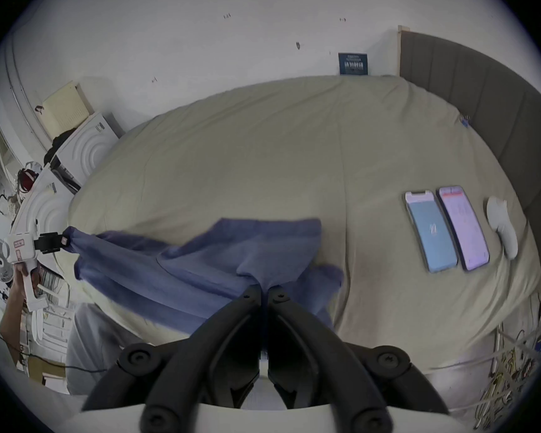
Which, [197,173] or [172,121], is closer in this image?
[197,173]

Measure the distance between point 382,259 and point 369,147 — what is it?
0.246 m

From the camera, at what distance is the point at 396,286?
187mm

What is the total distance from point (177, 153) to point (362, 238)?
21.28 inches

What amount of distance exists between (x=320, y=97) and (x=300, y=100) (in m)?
0.072

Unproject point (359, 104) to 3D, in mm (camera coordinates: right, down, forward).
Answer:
(276, -342, 433)

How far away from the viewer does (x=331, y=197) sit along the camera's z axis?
28.5 centimetres

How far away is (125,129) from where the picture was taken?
114.8 centimetres

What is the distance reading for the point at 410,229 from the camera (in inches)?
8.75

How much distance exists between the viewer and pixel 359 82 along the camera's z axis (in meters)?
0.566

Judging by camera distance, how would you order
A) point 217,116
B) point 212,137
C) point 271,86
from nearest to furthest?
point 212,137
point 217,116
point 271,86

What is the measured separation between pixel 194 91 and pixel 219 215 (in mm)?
1120

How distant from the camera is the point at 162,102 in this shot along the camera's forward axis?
0.978 meters

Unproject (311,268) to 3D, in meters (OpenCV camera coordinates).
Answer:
(0.056, 0.070, 0.229)

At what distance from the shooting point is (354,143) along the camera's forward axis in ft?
1.120

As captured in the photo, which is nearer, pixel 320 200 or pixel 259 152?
pixel 320 200

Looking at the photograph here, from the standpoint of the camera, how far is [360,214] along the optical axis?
25.6 centimetres

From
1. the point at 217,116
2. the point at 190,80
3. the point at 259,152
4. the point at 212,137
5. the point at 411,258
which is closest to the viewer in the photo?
the point at 411,258

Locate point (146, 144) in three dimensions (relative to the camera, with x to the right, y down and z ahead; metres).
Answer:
(-0.573, -0.329, 0.643)

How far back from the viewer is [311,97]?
51.3 centimetres

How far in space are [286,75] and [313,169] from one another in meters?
0.900

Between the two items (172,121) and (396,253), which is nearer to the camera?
(396,253)

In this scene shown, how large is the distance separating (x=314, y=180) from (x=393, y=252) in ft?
0.590
